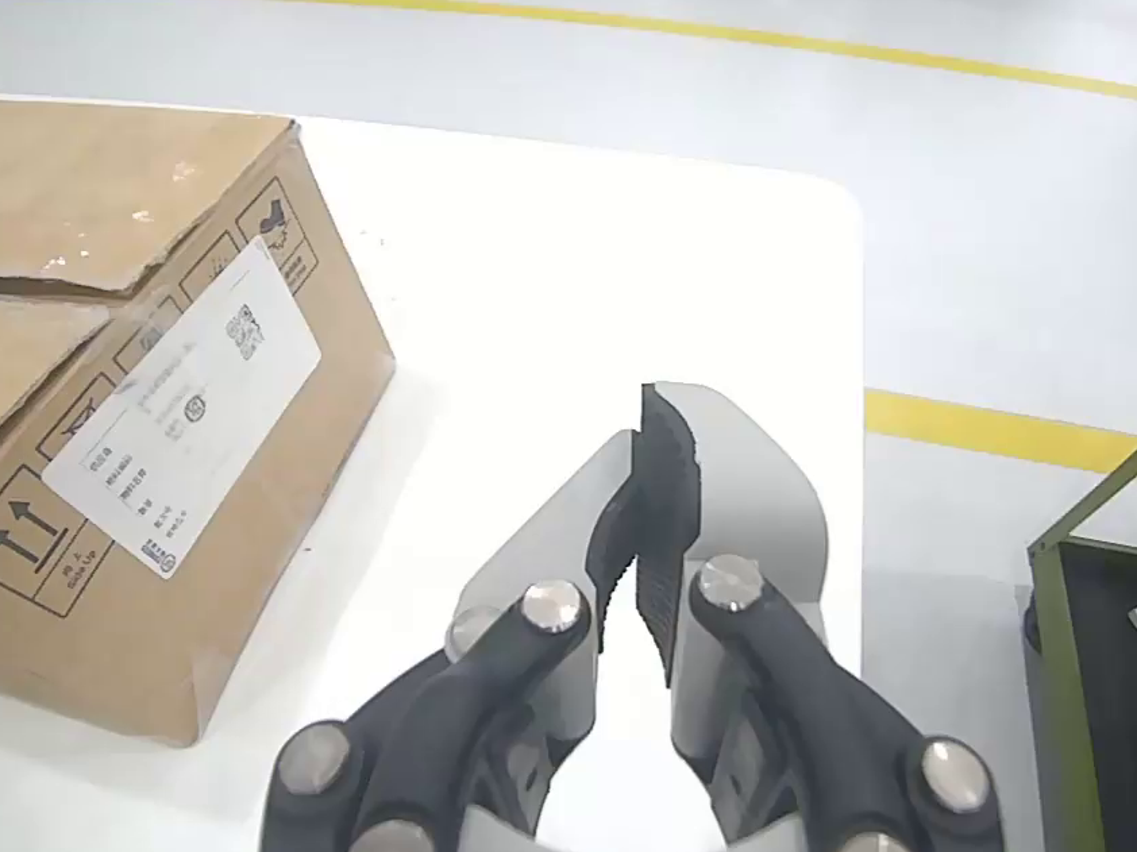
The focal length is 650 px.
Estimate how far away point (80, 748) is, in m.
0.271
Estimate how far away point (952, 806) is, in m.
0.065
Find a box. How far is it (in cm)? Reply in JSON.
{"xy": [15, 273], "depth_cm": 20.9}
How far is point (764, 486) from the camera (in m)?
0.104
